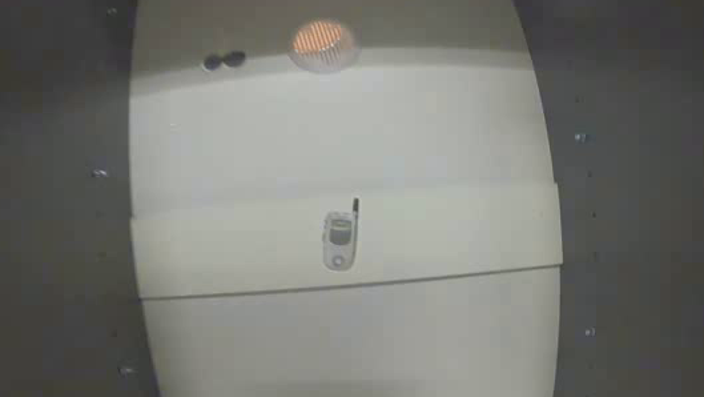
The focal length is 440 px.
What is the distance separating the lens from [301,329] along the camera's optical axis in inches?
12.37

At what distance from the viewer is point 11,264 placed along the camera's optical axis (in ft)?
0.566

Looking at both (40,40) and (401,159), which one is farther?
(401,159)

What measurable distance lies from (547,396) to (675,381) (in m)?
0.161

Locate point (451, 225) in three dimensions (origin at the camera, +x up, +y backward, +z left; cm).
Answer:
(-2.3, -33.0, -7.7)

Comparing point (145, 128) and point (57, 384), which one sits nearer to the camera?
point (57, 384)

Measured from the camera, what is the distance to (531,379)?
0.319m

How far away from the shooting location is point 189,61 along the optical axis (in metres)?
0.349

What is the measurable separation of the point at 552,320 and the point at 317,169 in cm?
23.9

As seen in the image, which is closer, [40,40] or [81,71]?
[40,40]

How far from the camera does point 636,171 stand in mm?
236

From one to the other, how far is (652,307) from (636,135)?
0.401ft

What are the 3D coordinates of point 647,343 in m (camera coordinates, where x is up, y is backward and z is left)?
(-0.094, -0.215, -0.189)

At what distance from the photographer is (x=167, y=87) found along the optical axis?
13.56 inches

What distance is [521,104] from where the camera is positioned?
0.353m

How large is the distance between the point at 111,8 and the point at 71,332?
0.301m

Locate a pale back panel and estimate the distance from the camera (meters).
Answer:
[340, 132], 0.341 meters

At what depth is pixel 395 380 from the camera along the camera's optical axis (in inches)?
12.27
